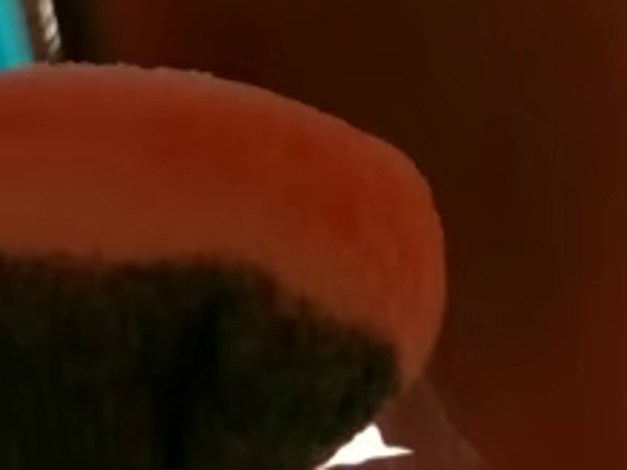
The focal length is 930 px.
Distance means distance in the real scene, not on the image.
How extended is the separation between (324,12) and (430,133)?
44 millimetres

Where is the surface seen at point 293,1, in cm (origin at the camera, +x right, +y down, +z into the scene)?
(-0.6, -6.2, 24.8)

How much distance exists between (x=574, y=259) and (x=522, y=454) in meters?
0.062

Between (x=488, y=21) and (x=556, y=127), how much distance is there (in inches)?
1.39

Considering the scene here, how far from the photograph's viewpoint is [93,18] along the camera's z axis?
240mm

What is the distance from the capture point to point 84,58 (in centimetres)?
24.4

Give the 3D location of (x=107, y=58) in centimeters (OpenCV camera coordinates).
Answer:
(-5.5, -4.8, 24.5)

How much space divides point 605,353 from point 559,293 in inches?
0.93

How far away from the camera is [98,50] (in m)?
0.244

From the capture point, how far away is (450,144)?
26.6 centimetres

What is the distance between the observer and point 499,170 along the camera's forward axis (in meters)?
0.271

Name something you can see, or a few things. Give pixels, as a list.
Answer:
- orange sponge [118,219]

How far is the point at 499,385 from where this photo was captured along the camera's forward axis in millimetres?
291

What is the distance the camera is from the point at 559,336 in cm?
28.9

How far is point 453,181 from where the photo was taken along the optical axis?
0.885 feet
